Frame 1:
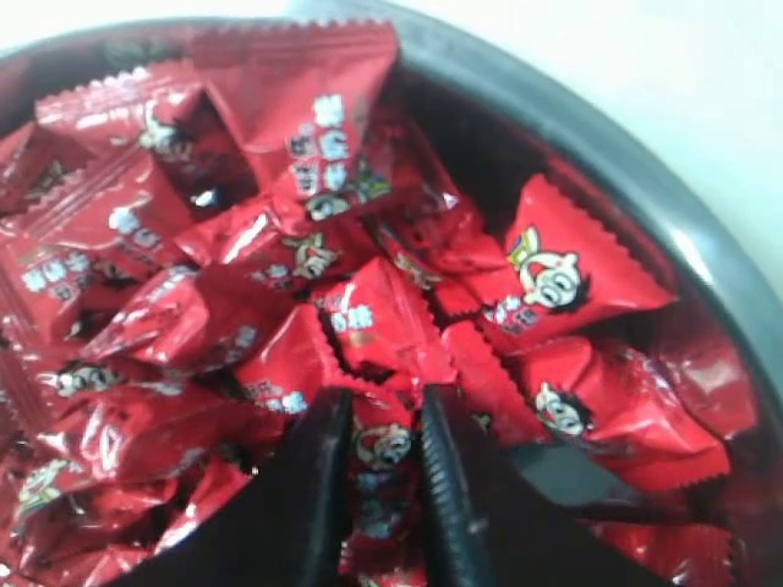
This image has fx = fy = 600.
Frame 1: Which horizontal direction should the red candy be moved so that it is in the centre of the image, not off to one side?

left

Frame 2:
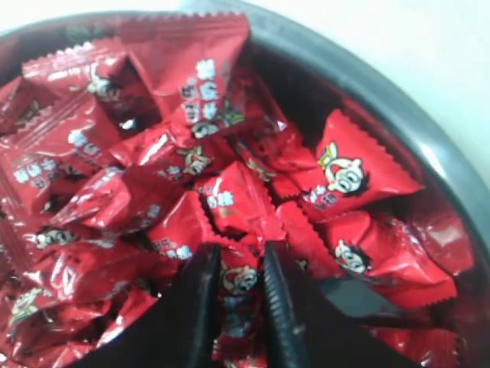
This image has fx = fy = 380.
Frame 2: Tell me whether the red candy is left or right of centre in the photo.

right

